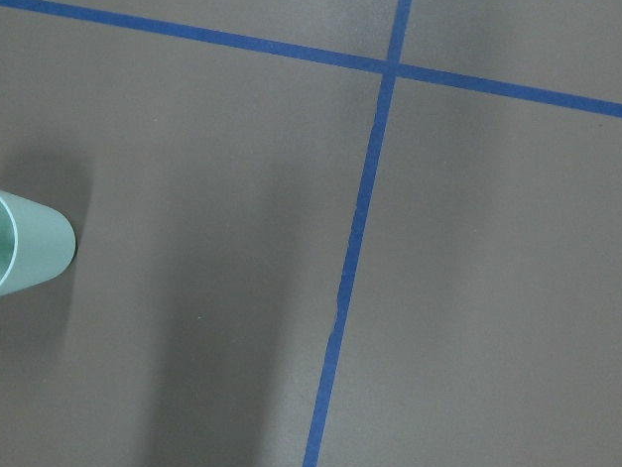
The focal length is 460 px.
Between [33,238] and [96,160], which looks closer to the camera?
[33,238]

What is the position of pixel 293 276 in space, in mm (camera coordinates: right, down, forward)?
(-13, 32, 345)

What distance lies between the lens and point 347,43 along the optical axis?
348 millimetres

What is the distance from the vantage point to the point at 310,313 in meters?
0.344

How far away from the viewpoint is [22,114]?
1.171 feet

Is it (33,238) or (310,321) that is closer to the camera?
(33,238)

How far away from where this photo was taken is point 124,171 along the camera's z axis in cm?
35.2

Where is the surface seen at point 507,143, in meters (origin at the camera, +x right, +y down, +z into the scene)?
(0.146, -0.067, 0.341)

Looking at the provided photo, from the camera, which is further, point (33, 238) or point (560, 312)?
point (560, 312)

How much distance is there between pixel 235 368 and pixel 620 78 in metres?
0.359

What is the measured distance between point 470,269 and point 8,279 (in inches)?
12.03

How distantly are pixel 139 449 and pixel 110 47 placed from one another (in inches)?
12.24

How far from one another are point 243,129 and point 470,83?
175 mm

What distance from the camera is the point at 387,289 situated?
0.342 m

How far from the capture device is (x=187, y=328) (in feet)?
1.140

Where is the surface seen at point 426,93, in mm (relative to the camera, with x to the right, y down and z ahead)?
(87, -105, 344)

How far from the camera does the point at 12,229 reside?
1.145 ft

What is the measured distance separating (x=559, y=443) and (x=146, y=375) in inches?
12.20

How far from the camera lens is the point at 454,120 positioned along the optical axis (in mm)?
343

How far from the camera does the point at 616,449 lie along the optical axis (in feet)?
1.090

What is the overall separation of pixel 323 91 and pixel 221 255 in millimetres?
147
